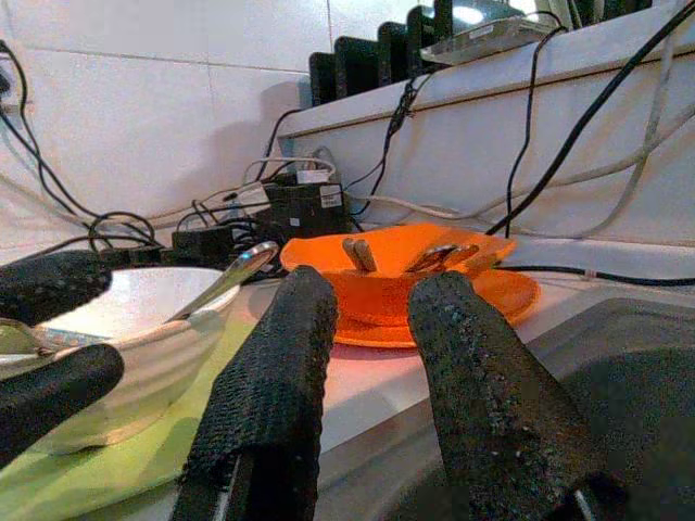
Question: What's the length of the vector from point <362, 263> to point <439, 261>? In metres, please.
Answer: roughly 0.054 m

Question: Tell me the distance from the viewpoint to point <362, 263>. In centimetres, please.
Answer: Maybe 24.9 cm.

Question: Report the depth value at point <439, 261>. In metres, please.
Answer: I'd estimate 0.272 m.

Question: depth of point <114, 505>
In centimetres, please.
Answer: I'd say 17.6 cm.

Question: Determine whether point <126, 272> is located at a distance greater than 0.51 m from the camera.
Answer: No.

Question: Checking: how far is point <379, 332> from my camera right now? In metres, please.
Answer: Somewhere near 0.332 m.

